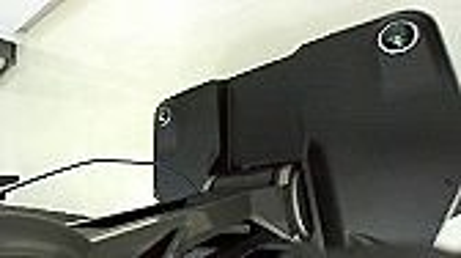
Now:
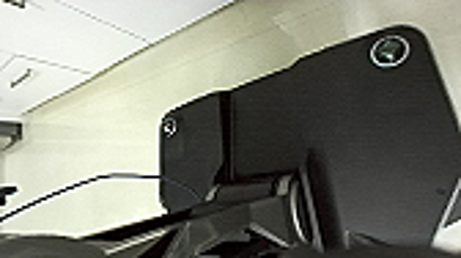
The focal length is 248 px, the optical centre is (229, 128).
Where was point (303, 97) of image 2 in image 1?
[305, 85]
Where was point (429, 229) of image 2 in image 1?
[434, 224]
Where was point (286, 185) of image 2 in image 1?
[287, 175]
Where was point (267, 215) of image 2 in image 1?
[268, 208]
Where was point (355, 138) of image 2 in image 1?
[359, 128]
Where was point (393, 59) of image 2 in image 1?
[401, 45]
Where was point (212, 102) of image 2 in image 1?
[209, 92]
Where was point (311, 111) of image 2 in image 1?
[313, 99]
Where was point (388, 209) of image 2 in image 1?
[392, 202]
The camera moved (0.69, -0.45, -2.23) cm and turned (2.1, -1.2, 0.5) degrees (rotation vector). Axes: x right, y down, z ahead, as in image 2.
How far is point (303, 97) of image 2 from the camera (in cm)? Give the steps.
Same point in image 1: (305, 85)
Lens distortion: small
Corrected for the turn = (305, 85) rotated by (-2.1, 1.2, -0.5) degrees = (310, 93)
Shift in x = 310 - 303 = 7 px, too small to triangulate
Estimated depth ~ 48.2 cm
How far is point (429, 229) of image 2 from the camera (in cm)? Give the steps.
Same point in image 1: (434, 224)
Lens distortion: small
Corrected for the turn = (434, 224) rotated by (-2.1, 1.2, -0.5) degrees = (447, 235)
Shift in x = 447 - 429 = 18 px
Pixels from centre = 447 - 229 = 218 px
Depth = (focal length * move right - pixels from centre * move ahead) / shift = (248 * 0.69 - 218 * (-2.23)) / 18 = (171.12 - (-486.14)) / 18 = 657.26 / 18 = 36.5 cm
